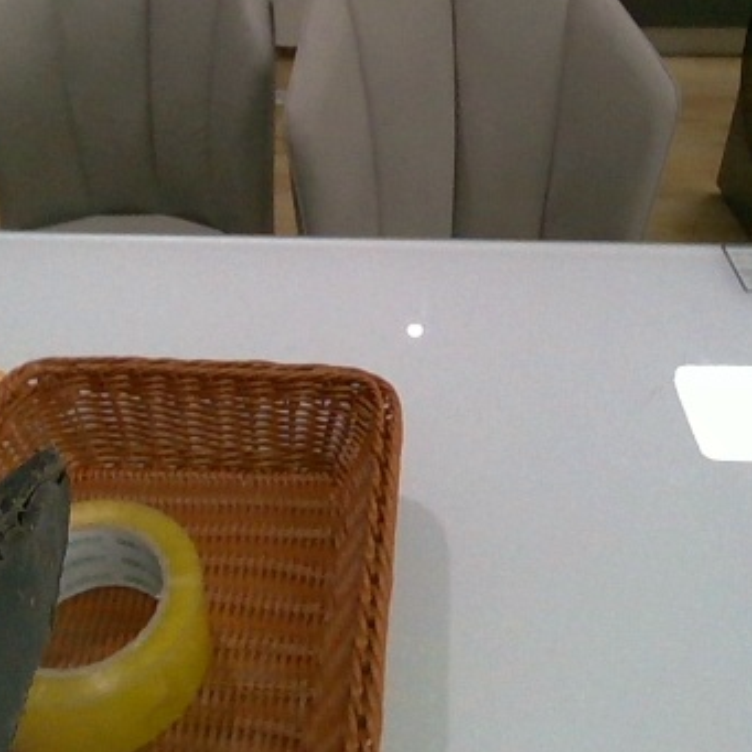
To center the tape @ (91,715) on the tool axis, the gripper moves twelve centimetres to the left and twenty-six centimetres down.
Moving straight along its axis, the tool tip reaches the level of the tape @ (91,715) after fifteen centimetres.
